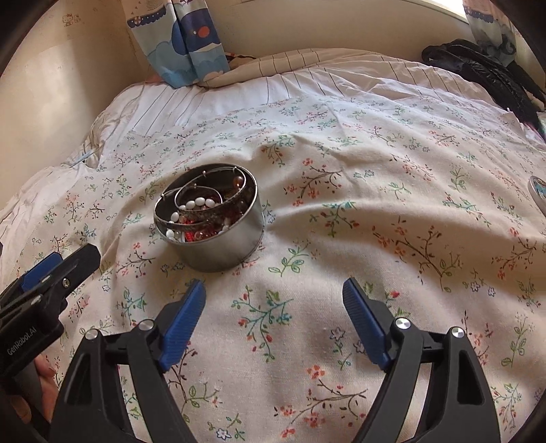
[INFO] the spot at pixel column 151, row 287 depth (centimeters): 17
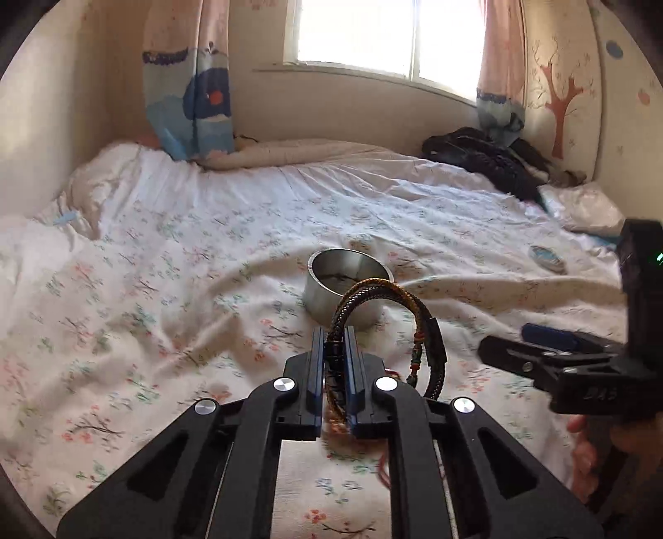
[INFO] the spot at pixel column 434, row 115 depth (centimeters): 109
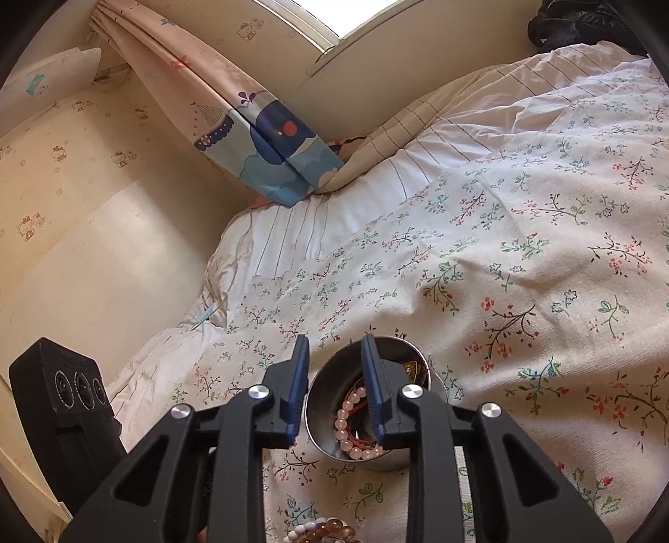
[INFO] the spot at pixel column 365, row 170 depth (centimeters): 77
